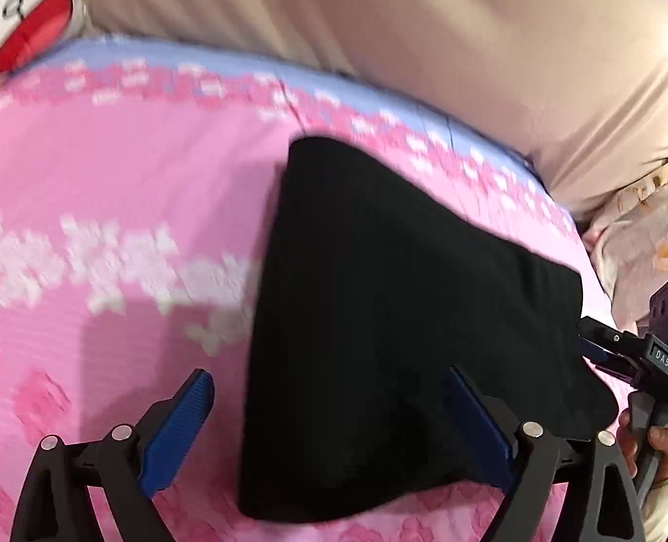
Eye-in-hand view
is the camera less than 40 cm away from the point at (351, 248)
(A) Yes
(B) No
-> (A) Yes
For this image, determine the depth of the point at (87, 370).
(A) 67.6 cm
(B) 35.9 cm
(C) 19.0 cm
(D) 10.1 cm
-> (D) 10.1 cm
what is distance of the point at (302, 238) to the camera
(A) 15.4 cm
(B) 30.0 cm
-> (A) 15.4 cm
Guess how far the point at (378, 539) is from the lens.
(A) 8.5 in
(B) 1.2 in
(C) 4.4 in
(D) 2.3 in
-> (C) 4.4 in
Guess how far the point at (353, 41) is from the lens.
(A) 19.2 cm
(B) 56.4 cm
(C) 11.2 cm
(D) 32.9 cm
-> (D) 32.9 cm
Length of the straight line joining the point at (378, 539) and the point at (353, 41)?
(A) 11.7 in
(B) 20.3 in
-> (B) 20.3 in
